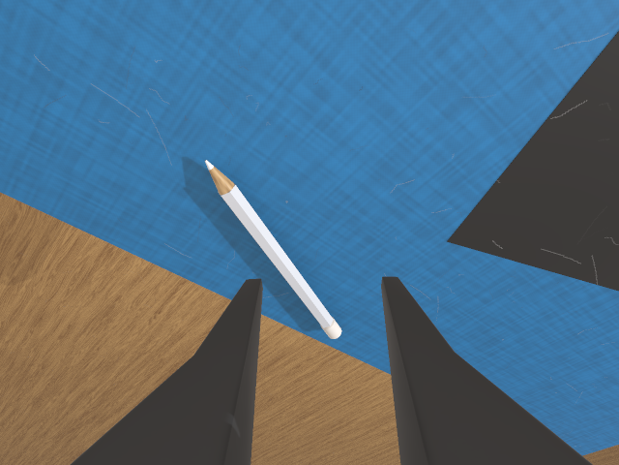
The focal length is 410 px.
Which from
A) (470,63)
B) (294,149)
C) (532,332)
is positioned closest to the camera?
(470,63)

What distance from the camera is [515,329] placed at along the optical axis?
0.833ft

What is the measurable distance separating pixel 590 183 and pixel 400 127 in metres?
0.091

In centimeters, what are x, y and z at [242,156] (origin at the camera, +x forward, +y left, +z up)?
(16.8, 2.7, 3.1)

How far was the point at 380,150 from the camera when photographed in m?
0.167

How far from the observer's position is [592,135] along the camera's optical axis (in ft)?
0.539

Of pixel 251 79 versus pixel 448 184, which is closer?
pixel 251 79

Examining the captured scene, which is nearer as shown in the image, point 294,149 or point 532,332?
point 294,149

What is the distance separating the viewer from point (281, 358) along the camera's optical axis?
1403 millimetres

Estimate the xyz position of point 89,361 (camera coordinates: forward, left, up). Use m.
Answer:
(1.388, 0.738, -0.433)

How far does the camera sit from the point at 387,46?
140mm

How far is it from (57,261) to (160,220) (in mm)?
1055

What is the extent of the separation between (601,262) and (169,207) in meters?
0.217

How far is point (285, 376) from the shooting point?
148.1 centimetres

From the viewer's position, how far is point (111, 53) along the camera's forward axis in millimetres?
140

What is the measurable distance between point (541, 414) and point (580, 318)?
13.1cm

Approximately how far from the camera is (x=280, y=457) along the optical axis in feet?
6.541
